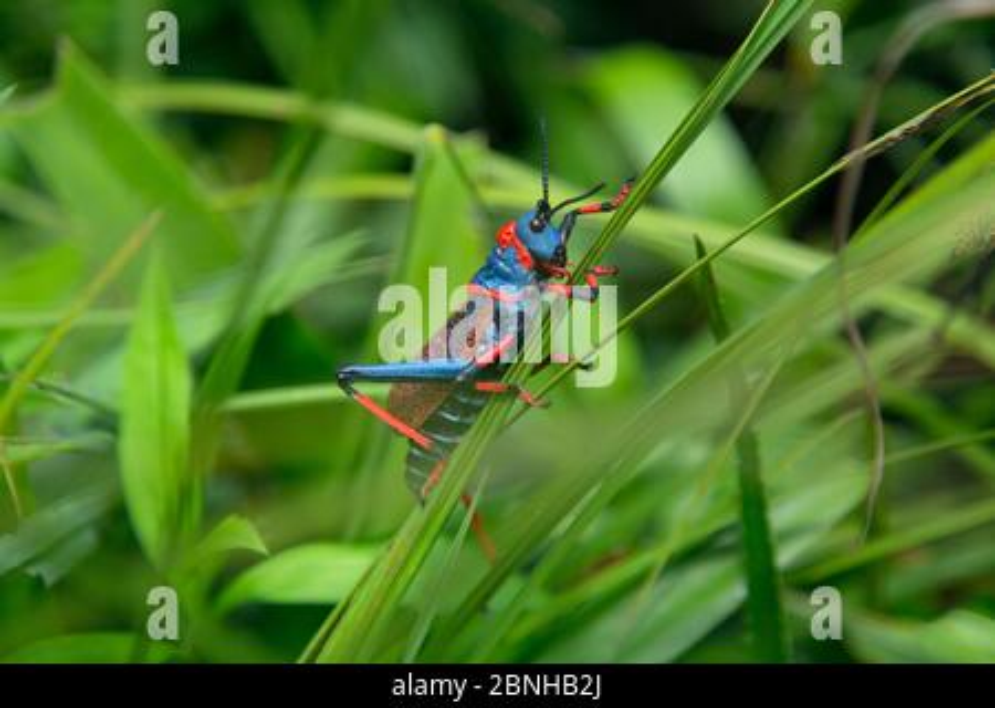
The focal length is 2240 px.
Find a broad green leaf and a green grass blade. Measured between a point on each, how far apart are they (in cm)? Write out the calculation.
Broad green leaf: at (155, 425), depth ≈ 44.4 cm
Green grass blade: at (752, 503), depth ≈ 43.8 cm
Gap in the image plane ≈ 11.8 cm
Depth gap = 44.4 - 43.8 = 0.6 cm
Distance = √(gap in the image plane² + depth gap²) = √(11.8² + 0.6²) = 11.8 cm
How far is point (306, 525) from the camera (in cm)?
47.9
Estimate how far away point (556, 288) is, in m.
0.391
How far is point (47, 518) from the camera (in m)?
0.439
